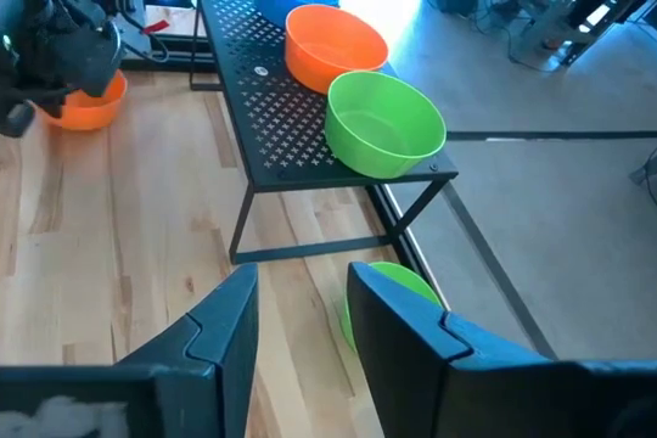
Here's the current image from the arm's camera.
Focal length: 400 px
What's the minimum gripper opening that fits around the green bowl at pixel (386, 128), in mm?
around 115 mm
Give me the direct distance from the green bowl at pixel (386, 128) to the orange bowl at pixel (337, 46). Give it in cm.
around 12.3 cm
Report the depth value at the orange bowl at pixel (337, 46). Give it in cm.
around 46.7 cm
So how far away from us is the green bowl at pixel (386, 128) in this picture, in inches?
around 16.7 in
